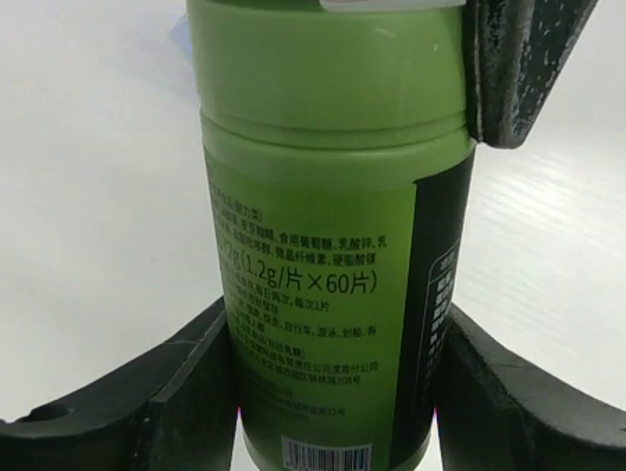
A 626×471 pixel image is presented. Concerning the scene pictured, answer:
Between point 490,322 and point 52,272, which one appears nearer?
point 490,322

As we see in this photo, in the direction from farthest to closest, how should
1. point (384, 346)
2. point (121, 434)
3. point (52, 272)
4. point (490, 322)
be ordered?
point (52, 272) → point (490, 322) → point (384, 346) → point (121, 434)

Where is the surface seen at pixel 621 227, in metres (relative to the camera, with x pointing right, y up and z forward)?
(0.183, 0.005, 0.315)

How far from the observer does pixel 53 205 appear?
0.345 metres

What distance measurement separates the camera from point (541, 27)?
0.073 meters

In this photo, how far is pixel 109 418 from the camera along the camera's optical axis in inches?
2.78

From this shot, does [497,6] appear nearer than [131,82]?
Yes

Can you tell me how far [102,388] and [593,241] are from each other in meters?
0.304

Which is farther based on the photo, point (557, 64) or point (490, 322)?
point (490, 322)

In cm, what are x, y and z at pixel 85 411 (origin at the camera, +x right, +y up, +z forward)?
(-3.1, -2.4, 7.5)

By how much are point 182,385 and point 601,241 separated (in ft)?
0.975

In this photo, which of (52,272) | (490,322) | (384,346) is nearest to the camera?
(384,346)

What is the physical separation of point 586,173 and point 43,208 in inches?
13.19

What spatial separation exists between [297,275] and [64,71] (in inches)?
13.07

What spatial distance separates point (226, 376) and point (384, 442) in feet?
0.120

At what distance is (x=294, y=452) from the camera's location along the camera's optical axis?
0.368 feet

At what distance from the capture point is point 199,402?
9.9cm

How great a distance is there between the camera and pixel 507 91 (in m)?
0.077

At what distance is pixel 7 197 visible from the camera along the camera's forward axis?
1.142 feet

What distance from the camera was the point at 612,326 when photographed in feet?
1.009

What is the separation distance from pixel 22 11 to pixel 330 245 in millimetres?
374

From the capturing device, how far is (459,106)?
80mm

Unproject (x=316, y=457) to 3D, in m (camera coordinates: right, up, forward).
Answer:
(0.001, -0.046, 0.111)
